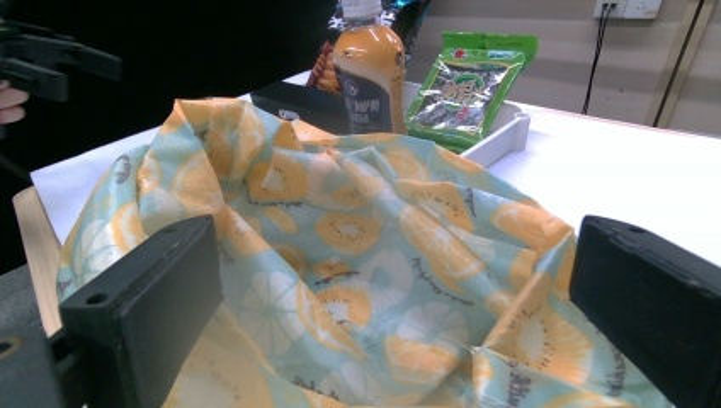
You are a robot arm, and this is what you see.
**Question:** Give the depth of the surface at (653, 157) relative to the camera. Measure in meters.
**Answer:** 0.352 meters

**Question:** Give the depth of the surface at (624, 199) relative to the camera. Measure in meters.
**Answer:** 0.304 meters

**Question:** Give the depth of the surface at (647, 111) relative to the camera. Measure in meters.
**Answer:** 1.277 meters

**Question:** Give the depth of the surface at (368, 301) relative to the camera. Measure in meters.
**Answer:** 0.210 meters

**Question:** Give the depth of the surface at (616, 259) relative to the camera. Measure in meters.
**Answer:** 0.079 meters

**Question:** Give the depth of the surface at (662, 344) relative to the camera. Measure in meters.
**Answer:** 0.069 meters

